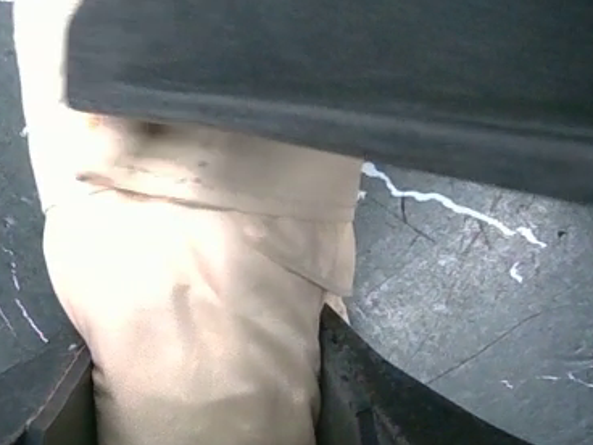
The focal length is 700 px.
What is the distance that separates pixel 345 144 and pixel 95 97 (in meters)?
0.038

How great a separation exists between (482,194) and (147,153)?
0.085 m

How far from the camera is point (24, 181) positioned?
147 mm

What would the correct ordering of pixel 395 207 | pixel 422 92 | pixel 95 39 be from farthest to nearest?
pixel 395 207 → pixel 95 39 → pixel 422 92

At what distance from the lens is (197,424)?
0.336 ft

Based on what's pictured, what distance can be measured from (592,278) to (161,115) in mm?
112

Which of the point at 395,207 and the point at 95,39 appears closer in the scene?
the point at 95,39

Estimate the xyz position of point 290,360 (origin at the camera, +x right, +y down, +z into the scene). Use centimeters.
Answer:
(-0.1, 2.0, 10.3)

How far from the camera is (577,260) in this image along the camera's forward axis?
156 millimetres

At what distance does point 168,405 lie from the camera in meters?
0.101

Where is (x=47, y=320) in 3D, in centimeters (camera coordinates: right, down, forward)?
(-5.5, 2.2, 14.9)

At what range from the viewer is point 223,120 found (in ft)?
0.247

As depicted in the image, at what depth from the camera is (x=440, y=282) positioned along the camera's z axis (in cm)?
15.4

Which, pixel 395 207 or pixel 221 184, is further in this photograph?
pixel 395 207

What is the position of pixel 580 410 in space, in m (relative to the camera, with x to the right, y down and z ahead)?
(0.062, 0.041, 0.158)

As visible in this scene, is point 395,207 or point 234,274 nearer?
point 234,274

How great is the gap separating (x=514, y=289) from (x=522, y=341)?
0.038 feet

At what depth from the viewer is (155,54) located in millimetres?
81

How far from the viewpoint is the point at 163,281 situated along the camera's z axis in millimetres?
95

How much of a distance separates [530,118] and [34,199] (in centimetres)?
11.8

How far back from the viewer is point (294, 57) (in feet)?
0.235

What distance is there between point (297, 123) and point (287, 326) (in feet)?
0.130

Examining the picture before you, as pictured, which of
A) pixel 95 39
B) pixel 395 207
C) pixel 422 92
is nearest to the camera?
pixel 422 92
